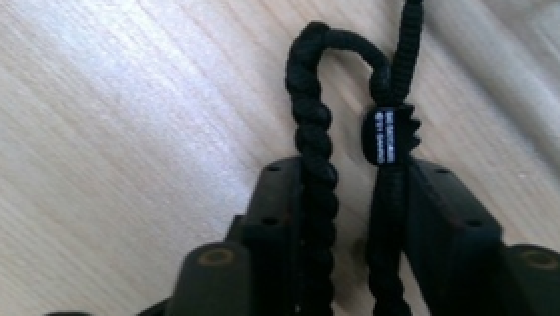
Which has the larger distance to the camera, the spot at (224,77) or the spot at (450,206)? spot at (224,77)
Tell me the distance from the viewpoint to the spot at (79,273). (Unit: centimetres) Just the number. 12.1
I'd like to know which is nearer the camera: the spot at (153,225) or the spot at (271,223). spot at (271,223)
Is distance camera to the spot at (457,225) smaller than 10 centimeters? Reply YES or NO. YES
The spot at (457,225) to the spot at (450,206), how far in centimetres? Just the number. 0.6
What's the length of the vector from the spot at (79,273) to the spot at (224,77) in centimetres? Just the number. 7.0
